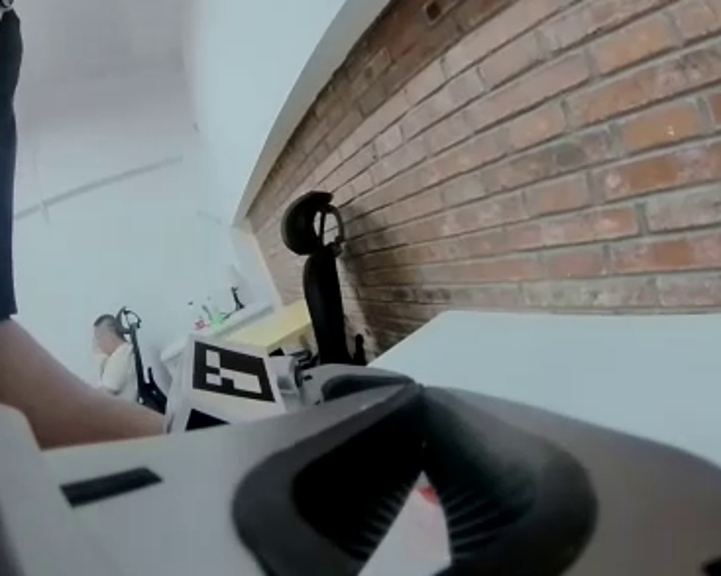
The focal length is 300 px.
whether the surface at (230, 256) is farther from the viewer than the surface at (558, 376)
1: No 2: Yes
2
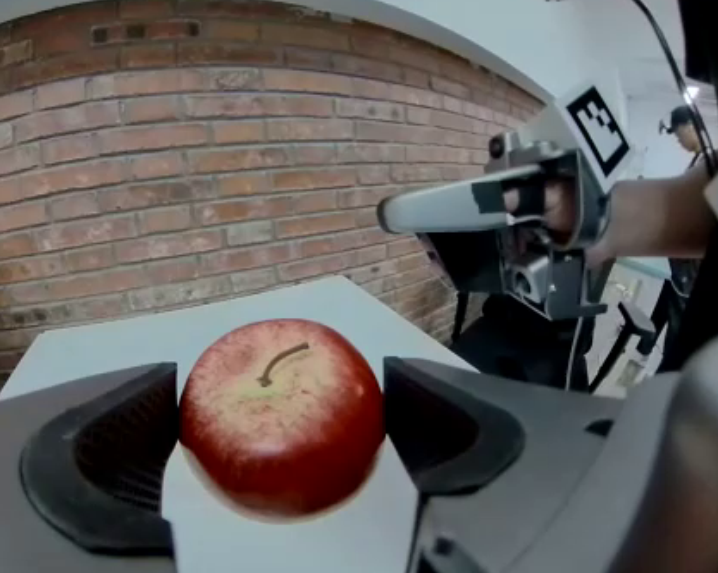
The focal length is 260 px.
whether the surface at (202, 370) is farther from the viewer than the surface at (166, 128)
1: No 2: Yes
1
